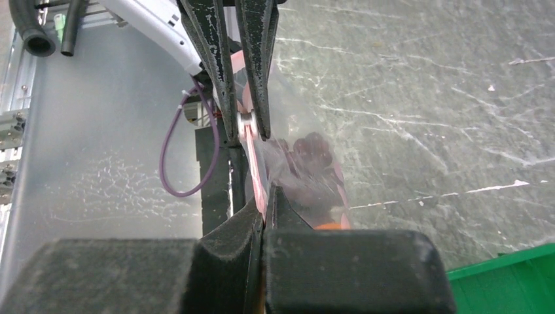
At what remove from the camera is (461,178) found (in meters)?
0.48

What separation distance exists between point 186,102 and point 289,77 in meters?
0.21

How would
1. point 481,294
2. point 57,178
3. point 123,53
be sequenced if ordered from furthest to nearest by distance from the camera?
point 123,53
point 57,178
point 481,294

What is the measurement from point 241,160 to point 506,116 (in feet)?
1.57

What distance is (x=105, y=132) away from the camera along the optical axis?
57.7cm

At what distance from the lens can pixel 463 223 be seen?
455mm

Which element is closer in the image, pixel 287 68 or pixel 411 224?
pixel 411 224

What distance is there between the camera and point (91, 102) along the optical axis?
1.981ft

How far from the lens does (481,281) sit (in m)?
0.42

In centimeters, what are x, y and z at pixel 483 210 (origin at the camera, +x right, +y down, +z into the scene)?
(32.7, 8.9, 45.7)

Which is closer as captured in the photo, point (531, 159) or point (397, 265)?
point (397, 265)

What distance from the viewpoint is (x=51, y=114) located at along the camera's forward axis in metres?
0.61

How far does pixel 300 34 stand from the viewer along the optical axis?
600mm

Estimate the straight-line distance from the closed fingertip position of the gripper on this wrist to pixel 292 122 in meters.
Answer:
0.40

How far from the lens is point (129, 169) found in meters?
0.54

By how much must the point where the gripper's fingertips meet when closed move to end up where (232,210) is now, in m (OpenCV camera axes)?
(-0.082, 0.077, 0.348)

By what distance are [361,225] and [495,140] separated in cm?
27.8

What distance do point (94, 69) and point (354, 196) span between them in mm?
622

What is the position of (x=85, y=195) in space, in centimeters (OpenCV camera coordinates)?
(-37.8, 7.7, 54.0)

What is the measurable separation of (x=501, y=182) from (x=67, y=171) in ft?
2.63

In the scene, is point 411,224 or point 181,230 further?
point 181,230

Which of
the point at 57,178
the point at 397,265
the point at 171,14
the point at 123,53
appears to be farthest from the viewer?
the point at 123,53

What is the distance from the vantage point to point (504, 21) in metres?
0.56

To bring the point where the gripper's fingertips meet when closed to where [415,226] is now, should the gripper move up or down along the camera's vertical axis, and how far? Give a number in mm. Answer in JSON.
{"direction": "down", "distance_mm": 96}

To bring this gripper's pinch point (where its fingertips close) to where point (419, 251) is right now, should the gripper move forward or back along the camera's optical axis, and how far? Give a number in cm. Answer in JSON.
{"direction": "back", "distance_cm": 11.6}

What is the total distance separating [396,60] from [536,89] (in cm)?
24.9

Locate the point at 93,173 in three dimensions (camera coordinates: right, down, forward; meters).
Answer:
(-0.370, 0.034, 0.552)
